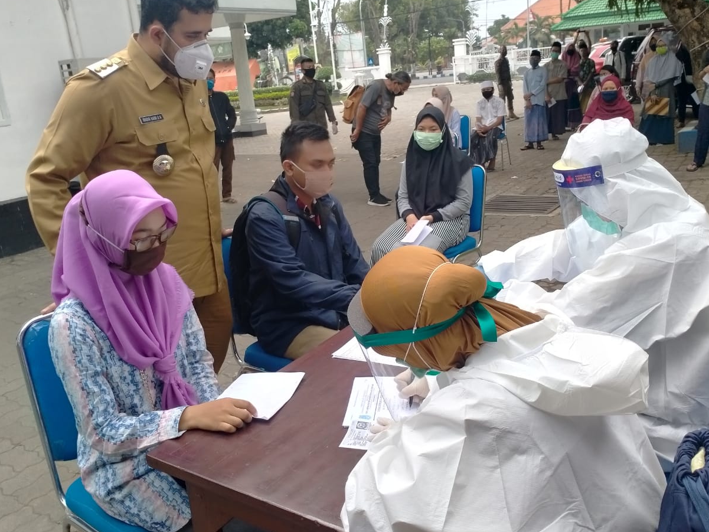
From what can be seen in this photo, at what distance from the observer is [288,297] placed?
2.64 metres

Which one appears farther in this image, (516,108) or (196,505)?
(516,108)

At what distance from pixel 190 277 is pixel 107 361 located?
0.81 metres

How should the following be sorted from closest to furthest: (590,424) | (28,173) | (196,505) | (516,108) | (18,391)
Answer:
(590,424), (196,505), (28,173), (18,391), (516,108)

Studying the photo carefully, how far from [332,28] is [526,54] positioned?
15.4m

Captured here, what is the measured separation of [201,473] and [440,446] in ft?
2.03

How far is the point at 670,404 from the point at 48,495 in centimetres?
249

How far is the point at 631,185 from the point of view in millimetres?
2194

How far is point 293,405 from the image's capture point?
1.74 meters

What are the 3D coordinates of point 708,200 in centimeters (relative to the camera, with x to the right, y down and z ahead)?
(360, -67, 646)

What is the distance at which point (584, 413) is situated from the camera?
1.21m

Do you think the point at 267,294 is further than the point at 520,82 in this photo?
No

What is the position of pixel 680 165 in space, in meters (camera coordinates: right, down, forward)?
(4.29, -1.32, 8.35)

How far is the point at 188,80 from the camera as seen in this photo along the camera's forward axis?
2493 mm

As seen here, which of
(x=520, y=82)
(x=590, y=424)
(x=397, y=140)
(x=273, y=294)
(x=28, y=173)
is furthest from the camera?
(x=520, y=82)

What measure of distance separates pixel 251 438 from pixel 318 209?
1.43 m

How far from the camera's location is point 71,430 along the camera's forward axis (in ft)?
6.21

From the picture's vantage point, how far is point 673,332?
1.91 metres

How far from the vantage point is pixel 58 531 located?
8.18 ft

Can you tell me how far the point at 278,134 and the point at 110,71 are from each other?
49.0 feet

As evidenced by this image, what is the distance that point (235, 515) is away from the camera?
1470 mm

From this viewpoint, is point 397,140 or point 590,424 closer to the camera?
point 590,424

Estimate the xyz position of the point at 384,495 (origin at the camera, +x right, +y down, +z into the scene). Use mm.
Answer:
(55, 427, 1180)
